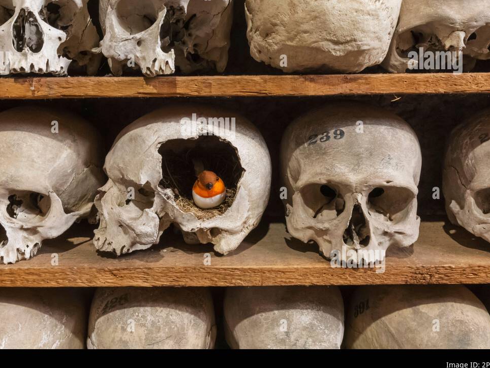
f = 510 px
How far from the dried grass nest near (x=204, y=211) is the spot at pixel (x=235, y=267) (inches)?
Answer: Approximately 2.6 inches.
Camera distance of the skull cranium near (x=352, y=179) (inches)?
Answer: I'd estimate 19.2 inches.
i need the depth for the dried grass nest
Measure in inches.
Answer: That's 20.9 inches.
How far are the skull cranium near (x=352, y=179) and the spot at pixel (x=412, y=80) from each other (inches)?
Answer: ~4.3 inches
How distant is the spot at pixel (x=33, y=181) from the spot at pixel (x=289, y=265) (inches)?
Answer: My estimate is 10.6 inches.
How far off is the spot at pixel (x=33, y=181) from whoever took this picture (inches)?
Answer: Somewhere near 20.1 inches.
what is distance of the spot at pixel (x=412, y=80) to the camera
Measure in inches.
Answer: Approximately 18.8 inches.
